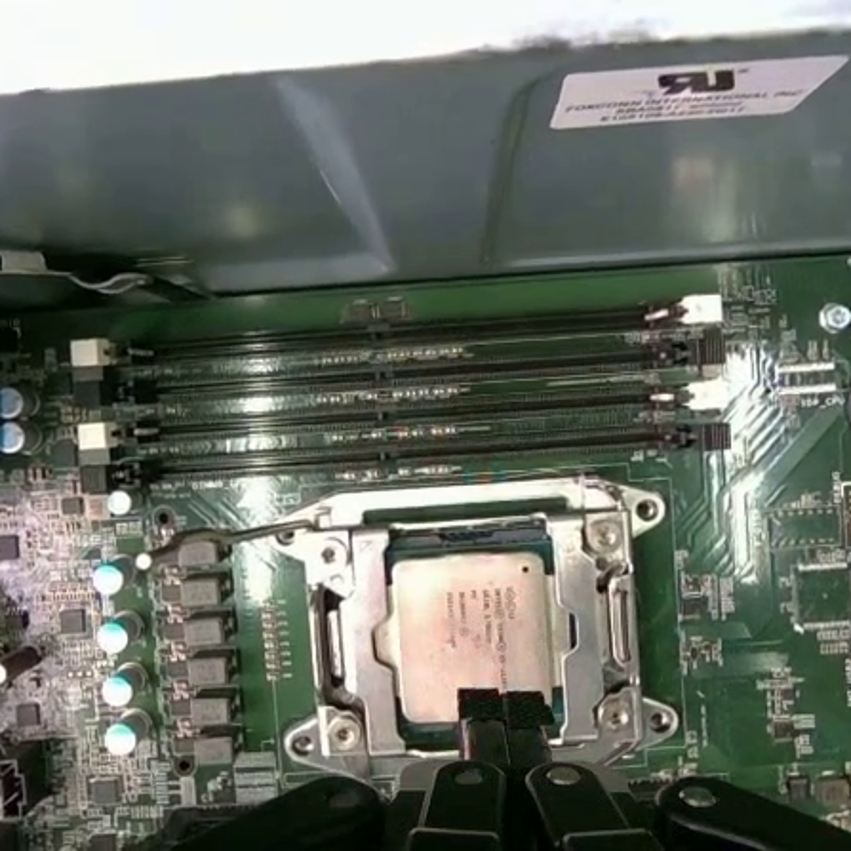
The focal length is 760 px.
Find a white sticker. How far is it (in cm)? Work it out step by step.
Position in the image: (743, 88)
Edges: (558, 101), (822, 83)
Span in pixels = √((822 − 558)² + (101 − 83)²) = 265 px
Actual span ≈ 3.0 cm
Depth = focal length × actual span ÷ span in pixels = 760 × 3.0 ÷ 265 = 8.6 cm
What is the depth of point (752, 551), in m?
0.196
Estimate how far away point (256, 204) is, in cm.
12.9
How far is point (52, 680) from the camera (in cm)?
19.9
